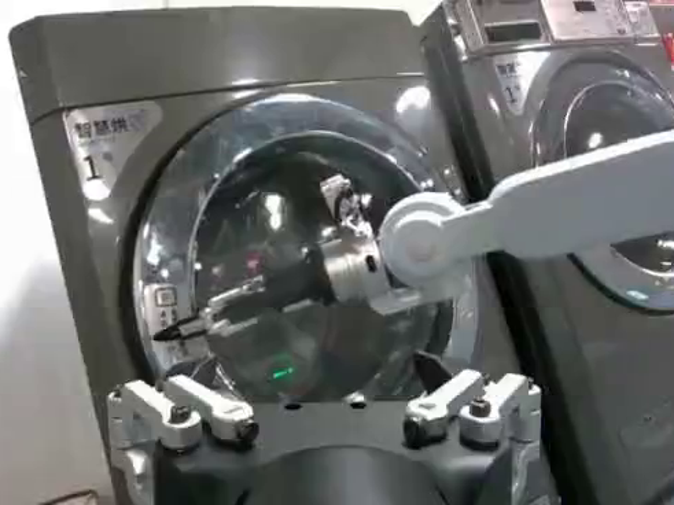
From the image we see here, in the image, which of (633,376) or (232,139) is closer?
(232,139)

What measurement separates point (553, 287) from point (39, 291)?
1.27 m

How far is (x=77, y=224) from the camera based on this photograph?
21.86 inches

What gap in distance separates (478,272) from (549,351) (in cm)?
19.9

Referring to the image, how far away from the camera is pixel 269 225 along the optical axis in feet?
2.31

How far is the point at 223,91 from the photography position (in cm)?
66.3

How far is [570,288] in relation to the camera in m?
0.88

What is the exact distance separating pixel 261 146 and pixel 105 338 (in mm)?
330

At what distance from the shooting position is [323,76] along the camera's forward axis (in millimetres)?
753

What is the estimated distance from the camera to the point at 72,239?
55.5cm

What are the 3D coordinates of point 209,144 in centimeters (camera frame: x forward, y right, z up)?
(60.4, -17.4, 14.6)

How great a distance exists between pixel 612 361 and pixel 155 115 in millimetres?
907

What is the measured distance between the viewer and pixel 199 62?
656mm

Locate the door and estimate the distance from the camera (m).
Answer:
(272,179), 0.697 m

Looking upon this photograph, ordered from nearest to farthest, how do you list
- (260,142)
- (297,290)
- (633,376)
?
(297,290), (260,142), (633,376)

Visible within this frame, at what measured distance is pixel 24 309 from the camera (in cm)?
116.3

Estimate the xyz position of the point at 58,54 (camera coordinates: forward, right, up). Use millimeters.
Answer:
(574, -372, 265)

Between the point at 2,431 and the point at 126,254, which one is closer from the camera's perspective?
the point at 126,254
